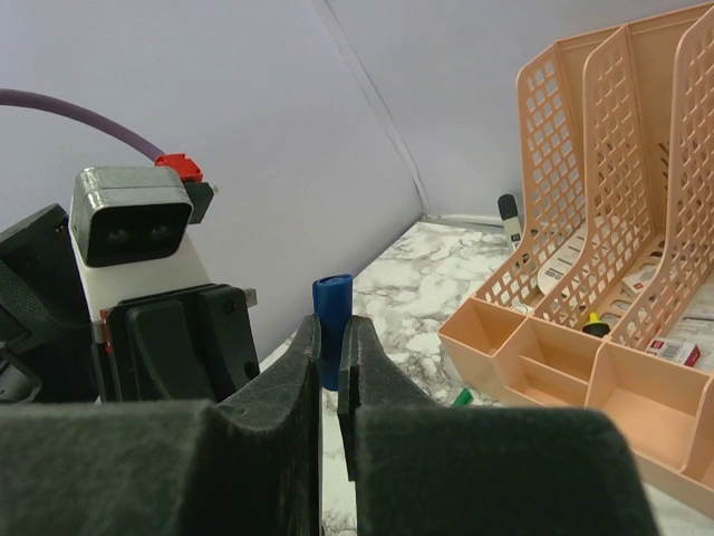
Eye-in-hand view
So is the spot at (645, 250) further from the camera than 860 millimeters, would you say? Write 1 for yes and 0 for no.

0

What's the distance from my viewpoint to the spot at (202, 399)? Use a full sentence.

In this image, the depth of the spot at (202, 399) is roughly 190 millimeters.

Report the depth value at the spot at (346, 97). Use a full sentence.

The estimated depth of the spot at (346, 97) from the camera is 813 millimeters.

